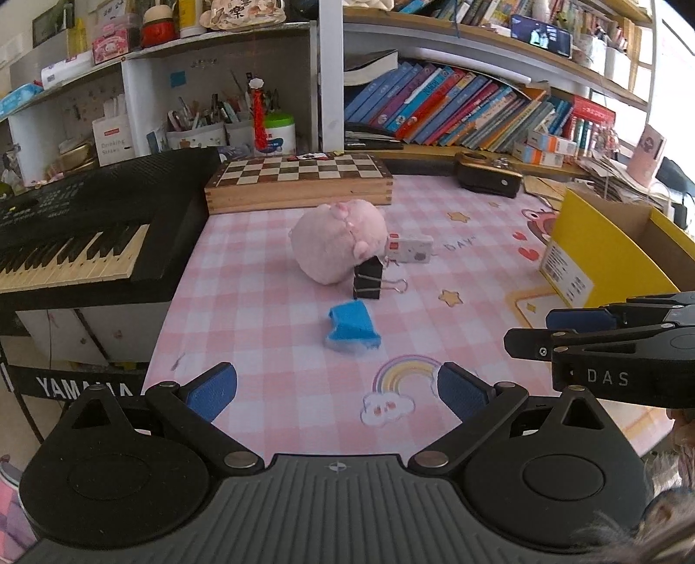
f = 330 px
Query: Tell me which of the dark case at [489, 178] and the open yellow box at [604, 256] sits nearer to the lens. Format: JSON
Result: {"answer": "open yellow box"}
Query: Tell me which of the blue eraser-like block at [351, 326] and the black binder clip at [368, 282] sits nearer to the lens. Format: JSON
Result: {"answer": "blue eraser-like block"}
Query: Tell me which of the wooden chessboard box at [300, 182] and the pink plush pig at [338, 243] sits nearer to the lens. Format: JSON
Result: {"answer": "pink plush pig"}
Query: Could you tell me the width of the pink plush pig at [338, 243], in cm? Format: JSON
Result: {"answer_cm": 7.0}
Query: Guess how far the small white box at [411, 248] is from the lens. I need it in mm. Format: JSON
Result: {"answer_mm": 365}
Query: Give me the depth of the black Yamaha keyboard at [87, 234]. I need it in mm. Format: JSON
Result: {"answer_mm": 411}
